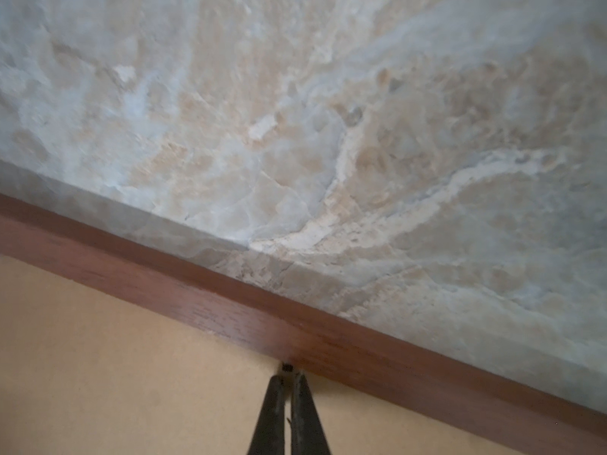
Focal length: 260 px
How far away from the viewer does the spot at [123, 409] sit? 0.105m or so.
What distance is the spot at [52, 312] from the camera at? Somewhere near 0.104m.
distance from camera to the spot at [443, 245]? The spot at [443, 245] sits about 0.090m away.
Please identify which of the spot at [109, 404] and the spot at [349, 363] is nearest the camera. The spot at [349, 363] is closest.
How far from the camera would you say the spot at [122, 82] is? Approximately 0.093m.
